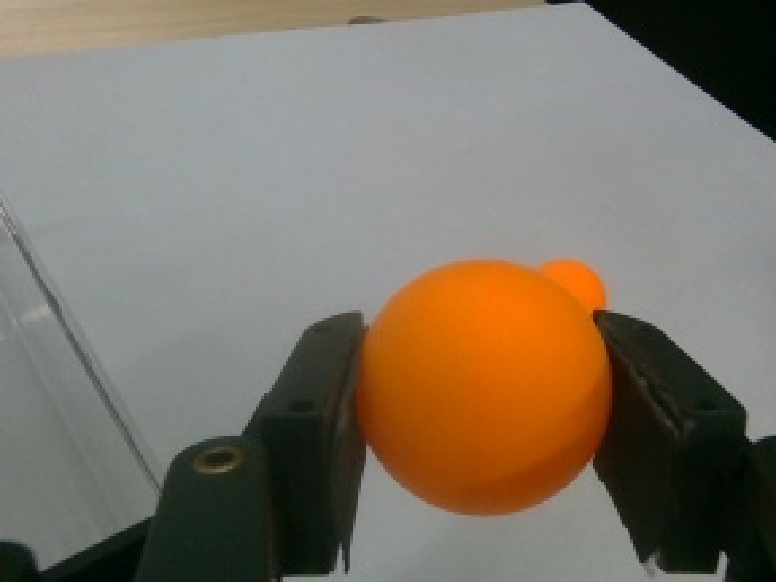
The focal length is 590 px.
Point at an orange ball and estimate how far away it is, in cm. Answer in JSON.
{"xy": [483, 386], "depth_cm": 6.9}
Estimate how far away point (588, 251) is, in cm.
33.7
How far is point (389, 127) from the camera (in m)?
0.356
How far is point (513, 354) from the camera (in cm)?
6.8
